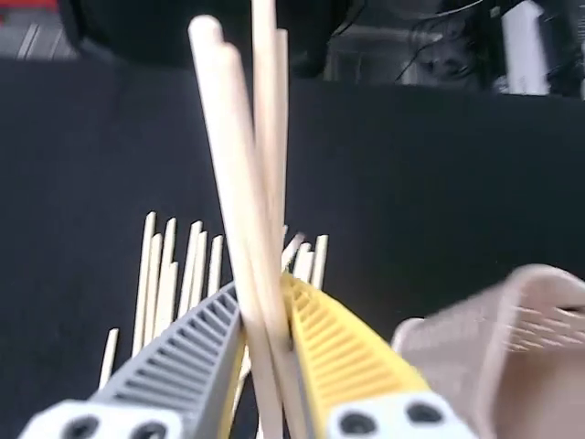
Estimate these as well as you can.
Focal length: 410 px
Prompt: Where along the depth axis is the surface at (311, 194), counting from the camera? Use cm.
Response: 34.9 cm from the camera.

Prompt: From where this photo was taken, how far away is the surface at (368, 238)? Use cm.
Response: 33.8 cm, roughly.

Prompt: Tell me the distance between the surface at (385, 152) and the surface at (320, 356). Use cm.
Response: I get 29.6 cm.

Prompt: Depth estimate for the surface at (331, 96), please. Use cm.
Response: 38.2 cm from the camera.

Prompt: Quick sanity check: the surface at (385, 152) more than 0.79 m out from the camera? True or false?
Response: False.

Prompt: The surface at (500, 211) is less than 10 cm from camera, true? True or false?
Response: False.

